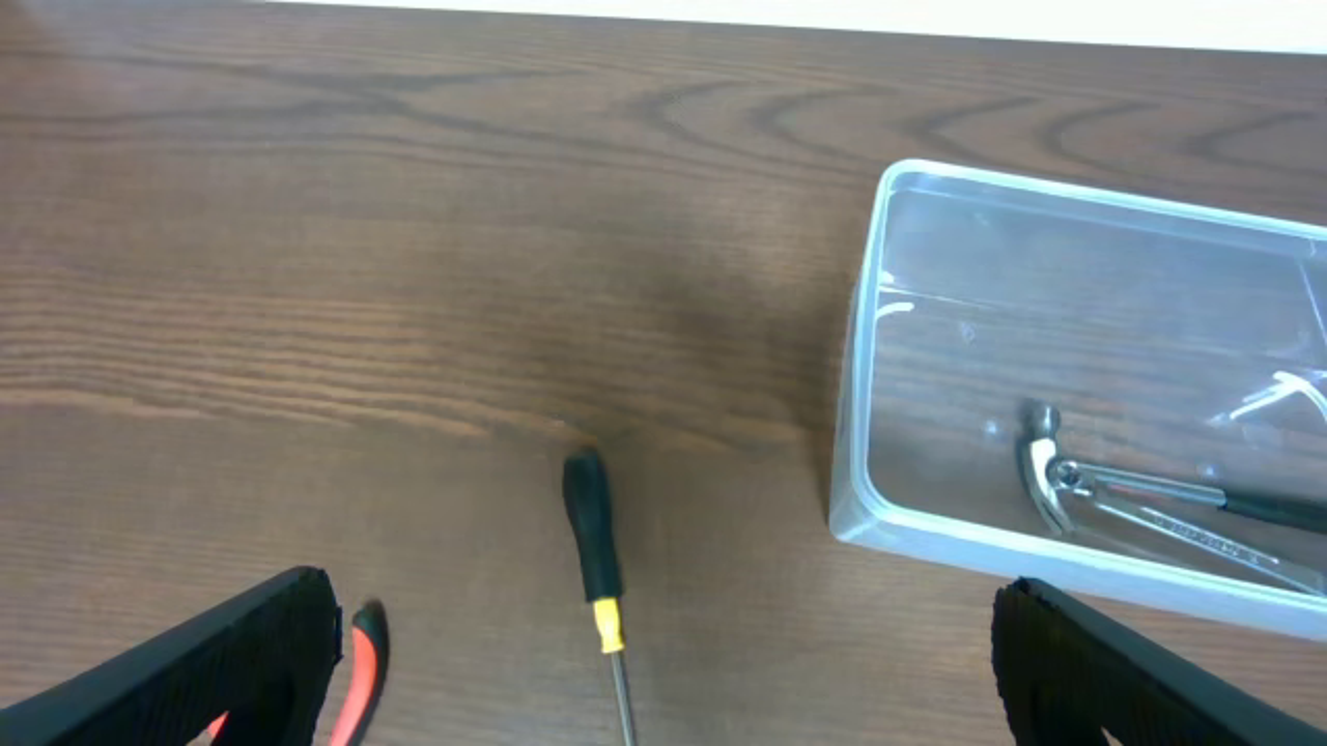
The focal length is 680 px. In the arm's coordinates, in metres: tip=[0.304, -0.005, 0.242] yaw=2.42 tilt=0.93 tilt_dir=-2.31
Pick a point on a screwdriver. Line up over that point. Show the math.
Screwdriver: pixel (583, 469)
Where the gripper would land: (651, 686)
Offset right in the image ≈ -0.038 m
Offset up in the image ≈ 0.104 m
Image right, in the arm's axes = (cos(yaw), sin(yaw)) = (cos(2.42), sin(2.42)) = (-0.751, 0.661)
Image up, in the arm's axes = (-sin(yaw), cos(yaw)) = (-0.661, -0.751)
Move = offset right · image right + offset up · image up = -0.038 · (-0.751, 0.661) + 0.104 · (-0.661, -0.751) = (-0.040, -0.103) m
New position = tip + move = (0.304, -0.005) + (-0.040, -0.103) = (0.264, -0.108) m
Length of the move = √((-0.040)² + (-0.103)²) = 0.110 m
Already lined up (within 0.02 m)? 0.110 ≥ 0.02, so no
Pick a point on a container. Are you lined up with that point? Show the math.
Container: pixel (1116, 307)
Where the gripper would land: (651, 686)
Offset right in the image ≈ 0.279 m
Offset up in the image ≈ 0.212 m
Image right, in the arm's axes = (cos(yaw), sin(yaw)) = (cos(2.42), sin(2.42)) = (-0.751, 0.661)
Image up, in the arm's axes = (-sin(yaw), cos(yaw)) = (-0.661, -0.751)
Move = offset right · image right + offset up · image up = 0.279 · (-0.751, 0.661) + 0.212 · (-0.661, -0.751) = (-0.350, 0.025) m
New position = tip + move = (0.304, -0.005) + (-0.350, 0.025) = (-0.046, 0.020) m
Length of the move = √((-0.350)² + 0.025²) = 0.351 m
Lined up (within 0.02 m)? 0.351 ≥ 0.02, so no
